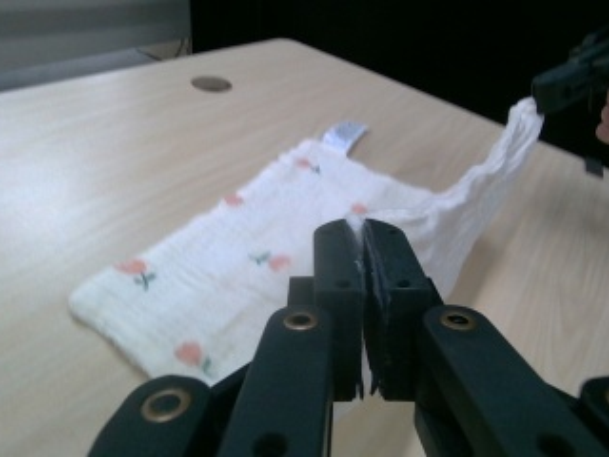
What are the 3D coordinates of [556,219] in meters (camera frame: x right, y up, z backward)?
(0.249, 0.008, -0.399)

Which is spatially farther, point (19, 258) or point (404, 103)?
point (404, 103)

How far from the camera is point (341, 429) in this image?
210mm

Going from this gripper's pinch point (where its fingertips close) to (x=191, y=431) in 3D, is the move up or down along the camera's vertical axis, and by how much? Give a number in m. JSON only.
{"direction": "down", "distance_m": 0.018}

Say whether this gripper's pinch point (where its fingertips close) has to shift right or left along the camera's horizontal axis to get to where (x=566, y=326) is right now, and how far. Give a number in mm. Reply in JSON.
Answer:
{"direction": "right", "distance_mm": 176}

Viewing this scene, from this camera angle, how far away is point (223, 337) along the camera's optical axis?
0.240m

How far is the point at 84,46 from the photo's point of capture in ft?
4.920

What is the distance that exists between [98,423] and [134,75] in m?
0.416

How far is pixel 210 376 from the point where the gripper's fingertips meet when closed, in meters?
0.144

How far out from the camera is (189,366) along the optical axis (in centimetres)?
22.3

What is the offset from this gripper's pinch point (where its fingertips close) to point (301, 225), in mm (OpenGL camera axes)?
(-15, 10, -216)

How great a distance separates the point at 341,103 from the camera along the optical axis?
529 millimetres

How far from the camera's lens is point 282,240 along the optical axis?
311mm

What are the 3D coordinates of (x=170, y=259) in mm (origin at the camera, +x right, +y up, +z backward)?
(-90, -21, -279)

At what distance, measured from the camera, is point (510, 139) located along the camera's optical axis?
0.264 m

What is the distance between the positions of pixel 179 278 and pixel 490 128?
466 millimetres

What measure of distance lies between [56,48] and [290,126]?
1.370 m

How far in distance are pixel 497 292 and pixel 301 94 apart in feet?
1.146

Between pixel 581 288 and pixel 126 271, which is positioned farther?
pixel 581 288

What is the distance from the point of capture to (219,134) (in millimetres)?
419

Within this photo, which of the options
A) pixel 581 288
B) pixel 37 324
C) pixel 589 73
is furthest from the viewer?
pixel 581 288

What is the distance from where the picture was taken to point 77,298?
0.245m

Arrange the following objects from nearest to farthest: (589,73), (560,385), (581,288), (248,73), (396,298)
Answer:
(396,298) < (560,385) < (589,73) < (581,288) < (248,73)

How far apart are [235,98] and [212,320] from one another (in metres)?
0.320

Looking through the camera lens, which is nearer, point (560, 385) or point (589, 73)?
point (560, 385)

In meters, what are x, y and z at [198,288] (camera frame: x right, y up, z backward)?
(-0.067, -0.038, -0.264)

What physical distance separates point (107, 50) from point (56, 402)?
5.542ft
